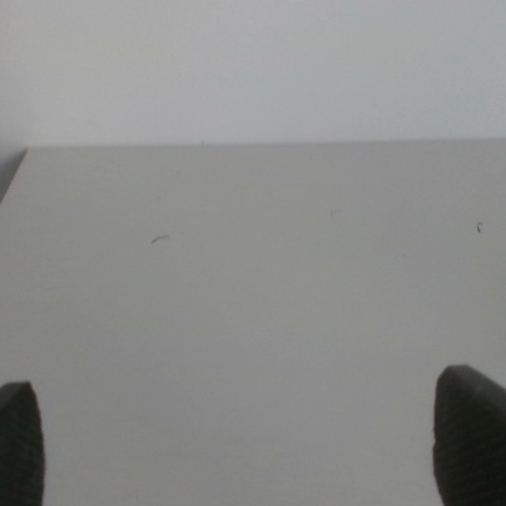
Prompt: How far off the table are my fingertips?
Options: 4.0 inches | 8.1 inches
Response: 8.1 inches

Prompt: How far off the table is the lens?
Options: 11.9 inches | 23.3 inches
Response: 11.9 inches

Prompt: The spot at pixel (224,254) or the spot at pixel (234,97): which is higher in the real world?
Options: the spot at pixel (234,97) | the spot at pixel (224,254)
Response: the spot at pixel (234,97)

